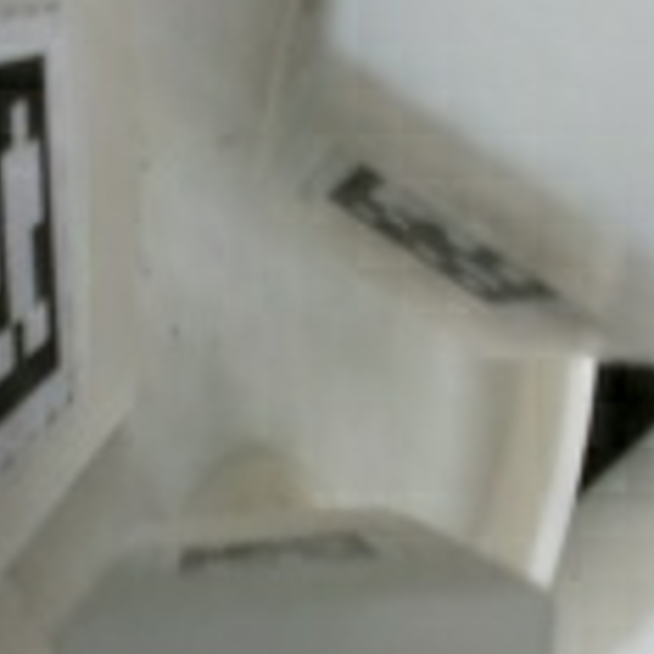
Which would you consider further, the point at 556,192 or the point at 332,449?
the point at 332,449

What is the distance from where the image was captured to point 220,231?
0.140 metres

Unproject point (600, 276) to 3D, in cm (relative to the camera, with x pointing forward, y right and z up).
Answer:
(7.1, 2.1, 0.2)

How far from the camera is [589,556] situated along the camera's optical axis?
0.146 meters

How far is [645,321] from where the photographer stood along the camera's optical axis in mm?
74

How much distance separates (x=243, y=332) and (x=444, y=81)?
87 millimetres

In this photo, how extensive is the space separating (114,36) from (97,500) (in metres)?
0.045

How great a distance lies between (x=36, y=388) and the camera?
0.100 metres

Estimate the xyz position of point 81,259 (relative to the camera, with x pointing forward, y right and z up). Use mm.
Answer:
(112, -32, 5)

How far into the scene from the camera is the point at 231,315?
0.143 m

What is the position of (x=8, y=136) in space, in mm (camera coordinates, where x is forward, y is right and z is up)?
(91, -34, 11)

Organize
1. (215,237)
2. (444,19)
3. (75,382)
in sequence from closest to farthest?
(444,19)
(75,382)
(215,237)

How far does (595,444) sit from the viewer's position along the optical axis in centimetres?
15.8

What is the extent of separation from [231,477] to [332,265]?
1.00 inches

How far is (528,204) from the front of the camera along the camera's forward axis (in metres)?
0.066

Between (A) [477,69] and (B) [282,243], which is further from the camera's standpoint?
(B) [282,243]

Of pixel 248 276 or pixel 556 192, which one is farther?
pixel 248 276

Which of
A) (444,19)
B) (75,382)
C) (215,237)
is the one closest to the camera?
(444,19)

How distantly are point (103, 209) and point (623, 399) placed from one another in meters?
0.091

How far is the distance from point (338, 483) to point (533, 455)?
31mm

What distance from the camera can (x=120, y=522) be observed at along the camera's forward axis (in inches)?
5.67

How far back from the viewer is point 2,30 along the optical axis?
0.292ft
